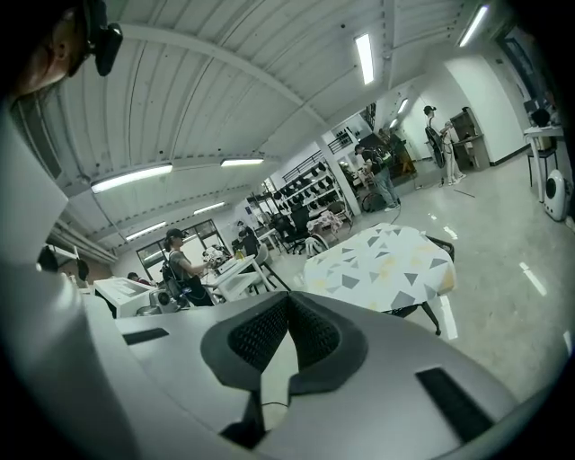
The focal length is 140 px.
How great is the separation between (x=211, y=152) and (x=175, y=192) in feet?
5.179

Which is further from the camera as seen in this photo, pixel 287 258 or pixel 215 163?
pixel 287 258

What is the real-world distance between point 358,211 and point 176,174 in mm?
4799

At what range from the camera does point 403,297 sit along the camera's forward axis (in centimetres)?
32.0

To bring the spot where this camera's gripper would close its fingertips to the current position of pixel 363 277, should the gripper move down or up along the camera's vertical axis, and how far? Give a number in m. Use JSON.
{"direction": "down", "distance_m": 0.174}

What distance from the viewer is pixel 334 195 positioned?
11.963 feet

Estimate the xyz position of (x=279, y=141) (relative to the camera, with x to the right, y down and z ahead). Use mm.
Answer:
(-254, -2386, 3510)

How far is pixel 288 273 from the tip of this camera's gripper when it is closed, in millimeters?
2661

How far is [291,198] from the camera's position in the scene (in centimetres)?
431.5

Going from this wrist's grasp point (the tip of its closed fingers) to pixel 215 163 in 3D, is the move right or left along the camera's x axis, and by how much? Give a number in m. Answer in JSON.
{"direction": "left", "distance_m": 1.590}

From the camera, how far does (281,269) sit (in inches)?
116.68

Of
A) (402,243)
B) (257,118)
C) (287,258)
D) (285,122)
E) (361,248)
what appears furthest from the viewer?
(287,258)

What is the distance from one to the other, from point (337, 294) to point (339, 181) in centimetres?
390.4

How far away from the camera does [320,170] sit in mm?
3565

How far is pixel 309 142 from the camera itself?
384.6 cm

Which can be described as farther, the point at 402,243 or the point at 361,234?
the point at 361,234

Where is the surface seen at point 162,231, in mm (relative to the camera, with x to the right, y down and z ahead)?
(-4602, 229, 3873)

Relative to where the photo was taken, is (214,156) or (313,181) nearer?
(214,156)

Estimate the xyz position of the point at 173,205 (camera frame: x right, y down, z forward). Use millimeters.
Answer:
(-3466, -597, 3354)

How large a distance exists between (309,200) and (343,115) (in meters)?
2.694

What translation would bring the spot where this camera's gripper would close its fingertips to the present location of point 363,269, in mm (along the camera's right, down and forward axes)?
(359, 155, 470)

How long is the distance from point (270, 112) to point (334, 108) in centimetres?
190.3

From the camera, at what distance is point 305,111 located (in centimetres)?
259.2

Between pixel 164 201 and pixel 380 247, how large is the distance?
4539 mm

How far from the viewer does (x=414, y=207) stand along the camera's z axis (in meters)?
2.096

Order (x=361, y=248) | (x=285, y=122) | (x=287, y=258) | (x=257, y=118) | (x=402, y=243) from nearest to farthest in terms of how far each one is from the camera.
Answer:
(x=402, y=243), (x=361, y=248), (x=257, y=118), (x=285, y=122), (x=287, y=258)

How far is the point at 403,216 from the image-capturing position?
6.860 ft
